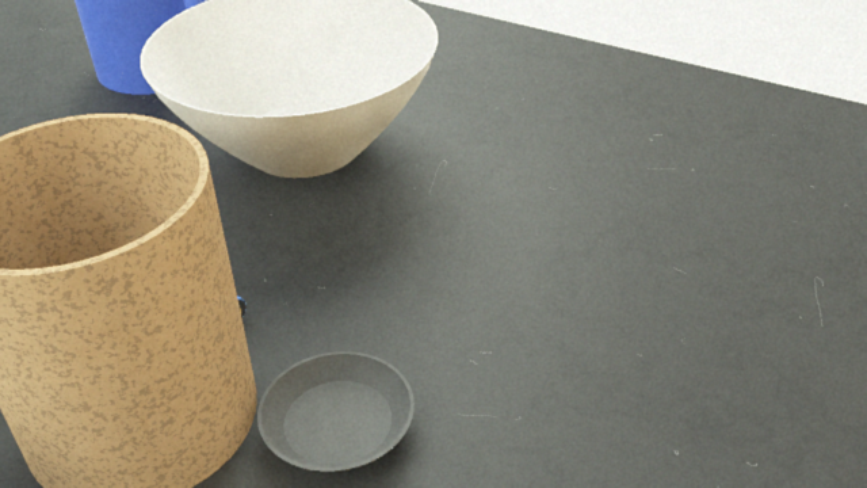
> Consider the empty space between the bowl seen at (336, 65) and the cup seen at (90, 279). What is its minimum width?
0.08 m.
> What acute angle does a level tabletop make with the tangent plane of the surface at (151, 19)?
90 deg.
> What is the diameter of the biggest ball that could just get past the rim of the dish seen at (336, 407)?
0.06 m.
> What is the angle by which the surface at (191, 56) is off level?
58 deg.
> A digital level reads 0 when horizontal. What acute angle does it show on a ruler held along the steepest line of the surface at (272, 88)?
49 deg.
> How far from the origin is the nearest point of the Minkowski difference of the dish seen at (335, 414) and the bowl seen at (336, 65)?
0.12 m.
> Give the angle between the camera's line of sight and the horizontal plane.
38 deg.
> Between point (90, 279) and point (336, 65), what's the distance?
0.32 m.
